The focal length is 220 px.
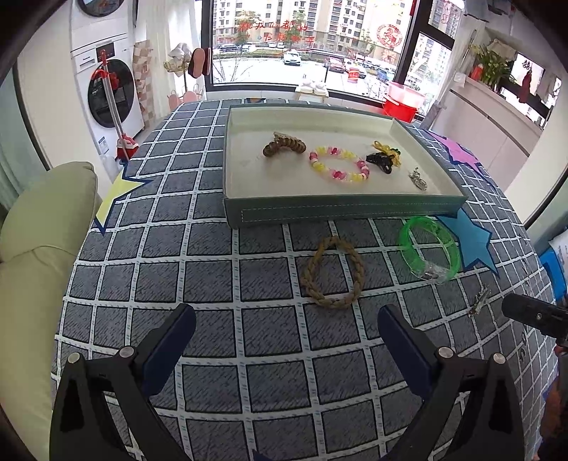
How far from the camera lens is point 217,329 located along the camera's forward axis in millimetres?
134

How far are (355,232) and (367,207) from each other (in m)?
0.025

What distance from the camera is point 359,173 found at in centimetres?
23.0

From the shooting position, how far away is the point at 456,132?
4.336ft

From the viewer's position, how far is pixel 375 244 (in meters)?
0.187

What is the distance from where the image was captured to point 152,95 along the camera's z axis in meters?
1.214

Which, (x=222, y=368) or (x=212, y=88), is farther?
(x=212, y=88)

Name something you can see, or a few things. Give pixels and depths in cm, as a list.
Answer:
- black clip [381,163]: 24.8 cm
- small silver charm [418,180]: 24.7 cm
- brown hair clip [284,144]: 24.0 cm
- checked cloth [213,284]: 15.2 cm

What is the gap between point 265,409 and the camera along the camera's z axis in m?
0.106

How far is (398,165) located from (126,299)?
348mm

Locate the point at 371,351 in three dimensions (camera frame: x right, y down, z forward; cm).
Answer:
(6.0, 7.7, 13.3)

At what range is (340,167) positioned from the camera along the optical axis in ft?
0.799

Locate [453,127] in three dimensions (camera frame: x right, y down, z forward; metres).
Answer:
(1.508, -1.045, 1.340)

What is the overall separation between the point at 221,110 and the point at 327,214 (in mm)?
298

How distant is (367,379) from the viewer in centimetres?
12.1

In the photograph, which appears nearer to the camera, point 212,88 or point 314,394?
point 314,394

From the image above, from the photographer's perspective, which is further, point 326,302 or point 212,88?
point 212,88

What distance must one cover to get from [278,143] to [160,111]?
1828 mm
